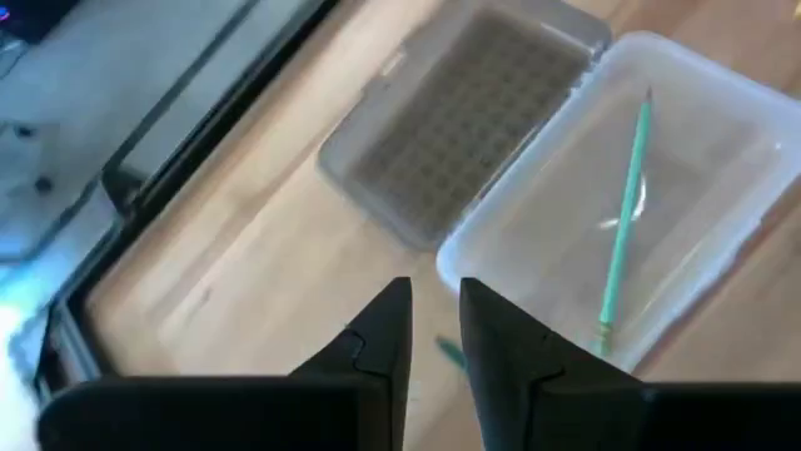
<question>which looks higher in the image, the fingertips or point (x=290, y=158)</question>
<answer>point (x=290, y=158)</answer>
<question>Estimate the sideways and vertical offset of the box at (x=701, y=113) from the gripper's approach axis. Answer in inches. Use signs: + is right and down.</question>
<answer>7.8, -1.4</answer>
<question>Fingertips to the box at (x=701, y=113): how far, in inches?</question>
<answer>11.1</answer>
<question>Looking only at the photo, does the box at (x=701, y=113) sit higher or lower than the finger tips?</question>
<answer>higher</answer>
